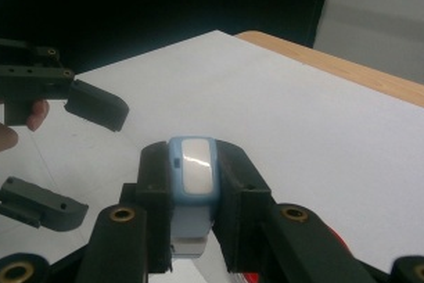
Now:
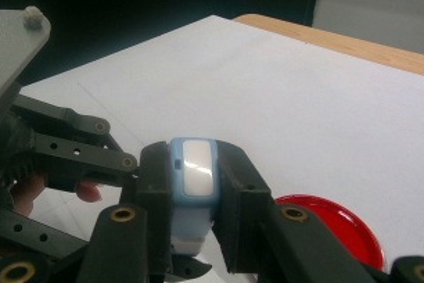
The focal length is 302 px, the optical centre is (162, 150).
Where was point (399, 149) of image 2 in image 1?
[382, 171]
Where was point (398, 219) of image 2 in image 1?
[375, 237]
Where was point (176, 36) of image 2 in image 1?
[180, 49]
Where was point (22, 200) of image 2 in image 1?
moved
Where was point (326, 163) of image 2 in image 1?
[313, 180]
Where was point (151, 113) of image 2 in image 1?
[151, 122]
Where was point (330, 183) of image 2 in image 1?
[315, 200]
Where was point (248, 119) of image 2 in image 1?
[243, 134]
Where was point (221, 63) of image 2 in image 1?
[220, 78]
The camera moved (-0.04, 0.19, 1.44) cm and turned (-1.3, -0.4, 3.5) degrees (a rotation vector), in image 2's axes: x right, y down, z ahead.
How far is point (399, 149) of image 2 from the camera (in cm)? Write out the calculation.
Match in image 1: (382, 171)
Lens distortion: small
Without the rotation = (382, 171) rotated by (1.3, 0.4, -3.5) degrees = (386, 151)
Disparity in x = 386 - 399 = -13 px
Pixels from centre = 386 - 162 = 224 px
Depth = (focal length · move right - pixels from centre · move ahead) / disparity = (302 · (-0.04) - 224 · 1.44) / (-13) = (-12.08 - 322.56) / (-13) = -334.64 / (-13) = 25.7 cm
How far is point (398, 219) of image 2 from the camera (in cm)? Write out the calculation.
Match in image 1: (375, 237)
Lens distortion: small
Without the rotation = (375, 237) rotated by (1.3, 0.4, -3.5) degrees = (382, 217)
Disparity in x = 382 - 398 = -16 px
Pixels from centre = 382 - 162 = 220 px
Depth = (focal length · move right - pixels from centre · move ahead) / disparity = (302 · (-0.04) - 220 · 1.44) / (-16) = (-12.08 - 316.8) / (-16) = -328.88 / (-16) = 20.6 cm
